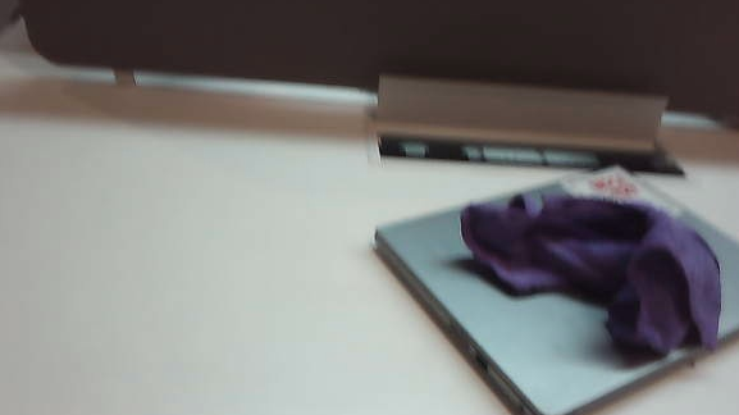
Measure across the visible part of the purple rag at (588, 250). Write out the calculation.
Actual span ≈ 19.7 cm
Edges: (491, 203), (718, 315)
Apparent span = √((718 − 491)² + (315 − 203)²) = 253 px
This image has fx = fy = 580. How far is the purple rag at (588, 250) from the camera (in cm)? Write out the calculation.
Depth = focal length × actual span / apparent span = 580 × 19.7 / 253 = 45.2 cm
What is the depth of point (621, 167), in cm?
70.9
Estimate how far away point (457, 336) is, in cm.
45.9
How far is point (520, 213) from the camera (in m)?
0.474
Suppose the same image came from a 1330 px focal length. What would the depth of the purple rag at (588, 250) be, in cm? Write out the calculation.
Depth = focal length × actual span / apparent span = 1330 × 19.7 / 253 = 103.6 cm
